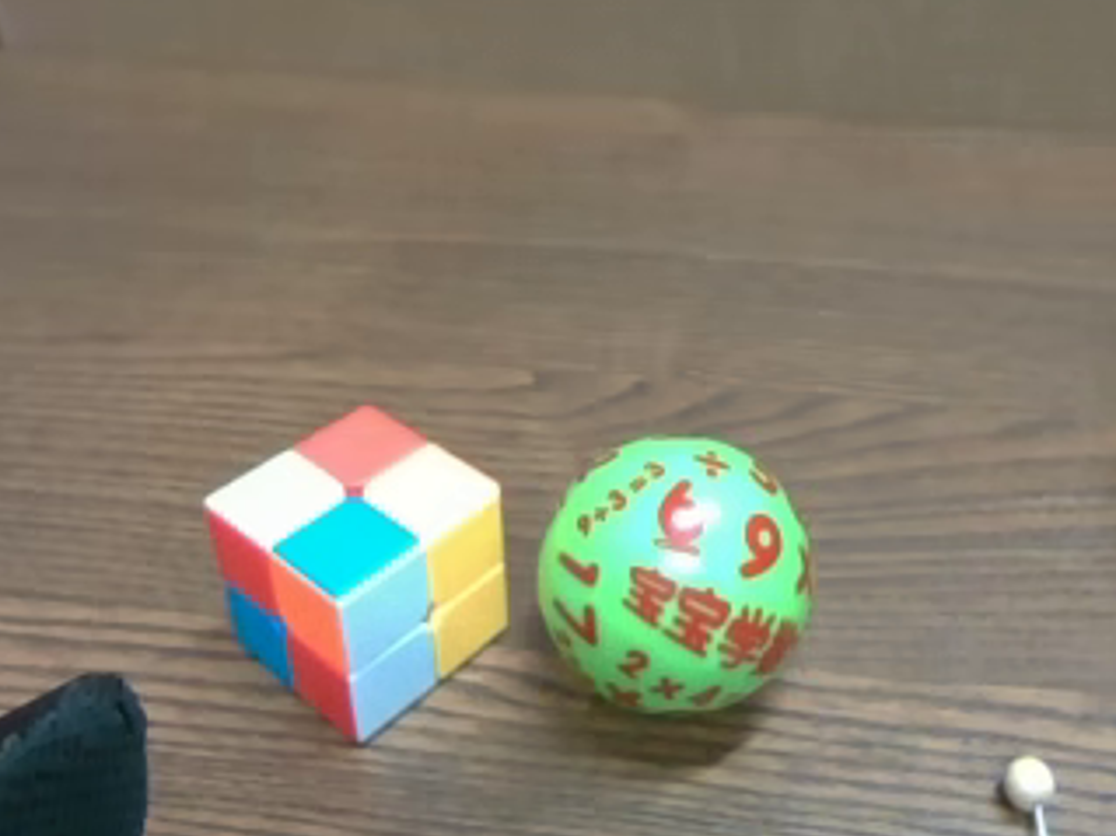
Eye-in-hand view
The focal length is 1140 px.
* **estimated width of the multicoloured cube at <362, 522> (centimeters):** 7.0
